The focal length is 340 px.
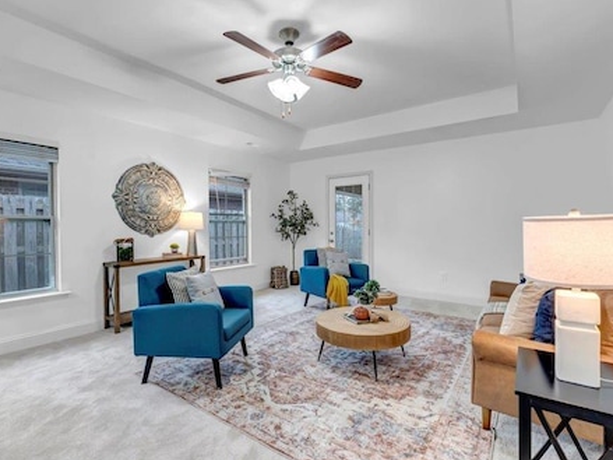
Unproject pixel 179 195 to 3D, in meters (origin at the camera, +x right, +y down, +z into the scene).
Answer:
(-1.77, -0.49, 4.75)

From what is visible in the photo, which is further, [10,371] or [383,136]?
[383,136]

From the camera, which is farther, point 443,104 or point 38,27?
point 443,104

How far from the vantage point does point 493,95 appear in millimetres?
3974

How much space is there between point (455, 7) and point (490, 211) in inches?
124

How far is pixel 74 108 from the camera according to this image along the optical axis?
12.0 ft

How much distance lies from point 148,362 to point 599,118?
5.42m

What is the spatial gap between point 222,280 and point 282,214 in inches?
69.9

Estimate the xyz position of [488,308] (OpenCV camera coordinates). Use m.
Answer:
(1.71, 0.74, 3.26)

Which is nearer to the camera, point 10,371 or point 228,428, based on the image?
point 228,428

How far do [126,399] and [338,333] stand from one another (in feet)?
5.12

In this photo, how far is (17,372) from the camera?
2.81 m

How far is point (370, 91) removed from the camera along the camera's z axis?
3976 mm

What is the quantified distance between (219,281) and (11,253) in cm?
262

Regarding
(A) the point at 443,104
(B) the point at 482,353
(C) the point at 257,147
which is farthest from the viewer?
(C) the point at 257,147

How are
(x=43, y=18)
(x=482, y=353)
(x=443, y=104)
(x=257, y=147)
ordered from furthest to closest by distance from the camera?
(x=257, y=147), (x=443, y=104), (x=43, y=18), (x=482, y=353)

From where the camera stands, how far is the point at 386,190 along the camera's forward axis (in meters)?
5.66

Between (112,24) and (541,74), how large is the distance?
3554 millimetres

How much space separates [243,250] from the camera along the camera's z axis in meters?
6.01

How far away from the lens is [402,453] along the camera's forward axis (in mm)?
1820

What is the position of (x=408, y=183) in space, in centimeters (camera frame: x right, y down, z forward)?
(161, -73, 546)

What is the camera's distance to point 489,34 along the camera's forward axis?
2726 millimetres

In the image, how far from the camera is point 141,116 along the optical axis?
13.0 ft
